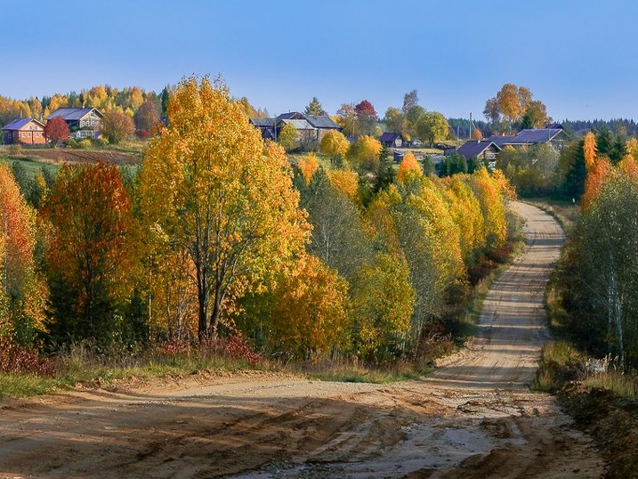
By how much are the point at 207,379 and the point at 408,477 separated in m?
11.3

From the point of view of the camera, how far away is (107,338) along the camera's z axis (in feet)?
122

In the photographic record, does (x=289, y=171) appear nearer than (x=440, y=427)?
No

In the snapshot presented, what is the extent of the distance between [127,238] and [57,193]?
3995 mm

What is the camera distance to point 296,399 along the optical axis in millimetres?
21366

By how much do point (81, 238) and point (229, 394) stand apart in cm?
2171

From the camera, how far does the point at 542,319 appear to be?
259 ft

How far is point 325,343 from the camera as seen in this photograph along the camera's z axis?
166 feet

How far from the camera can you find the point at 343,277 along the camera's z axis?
5856cm

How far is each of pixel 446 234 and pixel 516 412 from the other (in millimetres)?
55505

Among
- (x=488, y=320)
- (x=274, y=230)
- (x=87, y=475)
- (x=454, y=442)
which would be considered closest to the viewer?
(x=87, y=475)

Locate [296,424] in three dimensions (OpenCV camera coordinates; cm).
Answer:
(-45, 372, 1833)

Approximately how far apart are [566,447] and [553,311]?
213 ft

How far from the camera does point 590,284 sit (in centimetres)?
6590

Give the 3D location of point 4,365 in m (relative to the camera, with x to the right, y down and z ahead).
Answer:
(-6.98, 2.80, 19.72)

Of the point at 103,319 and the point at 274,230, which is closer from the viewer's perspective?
the point at 274,230

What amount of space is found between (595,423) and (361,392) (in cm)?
669

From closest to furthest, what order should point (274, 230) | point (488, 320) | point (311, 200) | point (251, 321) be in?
point (274, 230)
point (251, 321)
point (311, 200)
point (488, 320)

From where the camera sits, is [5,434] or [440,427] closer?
[5,434]

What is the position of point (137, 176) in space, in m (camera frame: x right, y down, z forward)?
(-7.00, -2.42, 34.53)

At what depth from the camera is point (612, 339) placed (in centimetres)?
5553

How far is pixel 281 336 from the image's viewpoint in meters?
51.3

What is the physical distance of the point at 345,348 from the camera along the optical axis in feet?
180
